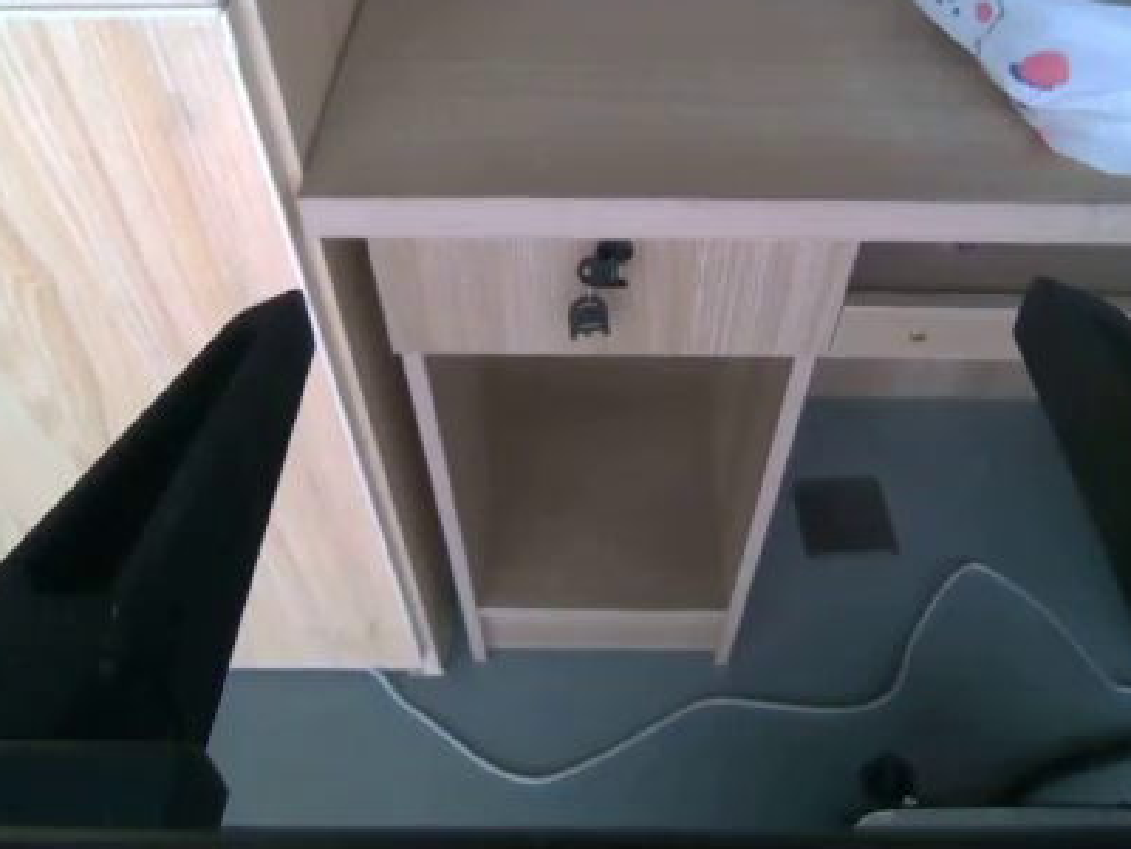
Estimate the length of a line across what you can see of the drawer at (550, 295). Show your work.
Physical span ≈ 29.2 cm
Endpoints: (383, 295), (844, 295)
Span in the image = 844 - 383 = 461 px
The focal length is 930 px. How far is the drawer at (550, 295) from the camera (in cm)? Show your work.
Distance from the camera = focal length × physical span / span in the image = 930 × 29.2 / 461 = 58.9 cm
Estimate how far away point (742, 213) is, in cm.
51.7
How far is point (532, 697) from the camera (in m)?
1.068
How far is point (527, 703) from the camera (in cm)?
106.6
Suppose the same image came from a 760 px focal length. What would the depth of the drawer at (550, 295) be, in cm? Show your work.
Distance from the camera = focal length × physical span / span in the image = 760 × 29.2 / 461 = 48.1 cm
